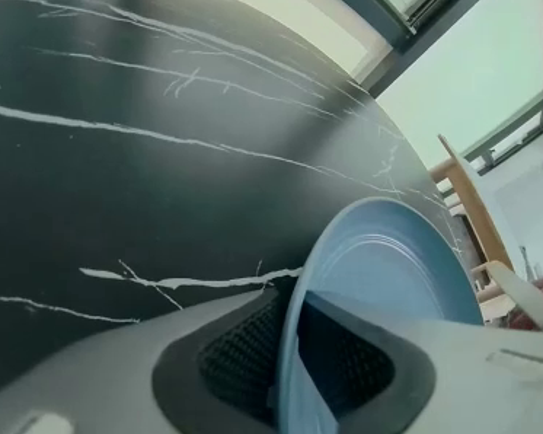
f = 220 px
**How far does the camera sit from the point at (302, 80) (inches)?**
10.4

**Taking the point at (176, 111) as the reference, how far behind it is the point at (195, 42) in depth (inches)?**
1.8

**Compute the depth of the point at (268, 25) in camera coordinates. Give it in inches.**
12.5

